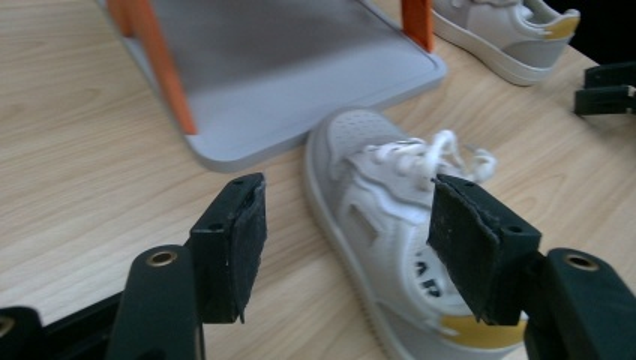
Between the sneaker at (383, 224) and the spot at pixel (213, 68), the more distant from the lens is the spot at pixel (213, 68).
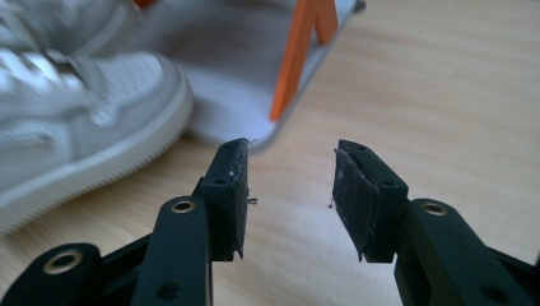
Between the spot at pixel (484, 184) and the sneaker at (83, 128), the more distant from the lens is the spot at pixel (484, 184).
